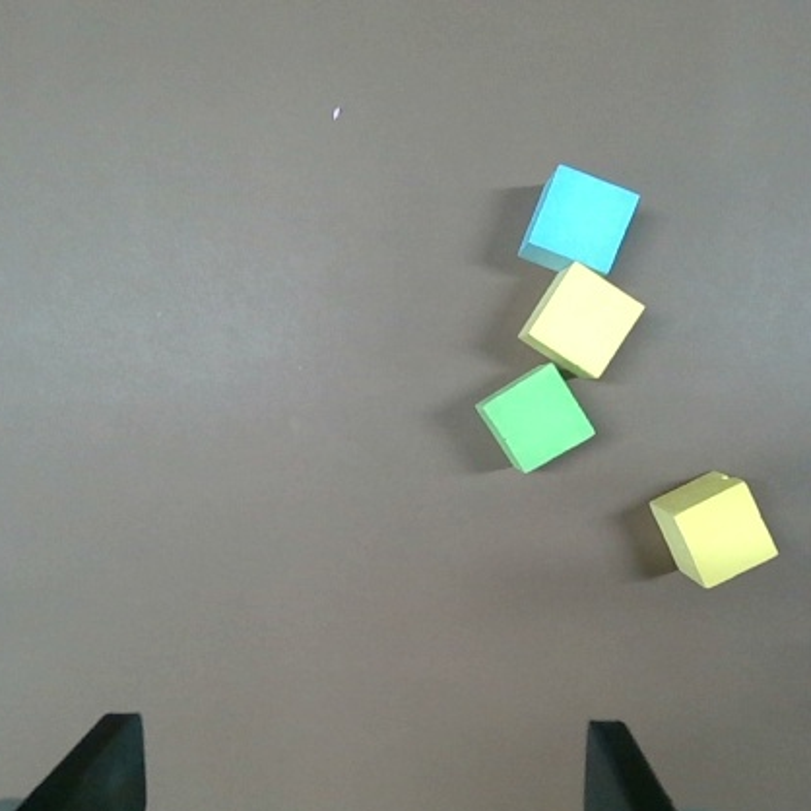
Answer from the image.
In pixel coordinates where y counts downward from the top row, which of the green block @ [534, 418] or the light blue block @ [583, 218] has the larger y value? the green block
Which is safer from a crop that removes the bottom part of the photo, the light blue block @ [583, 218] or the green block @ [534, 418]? the light blue block
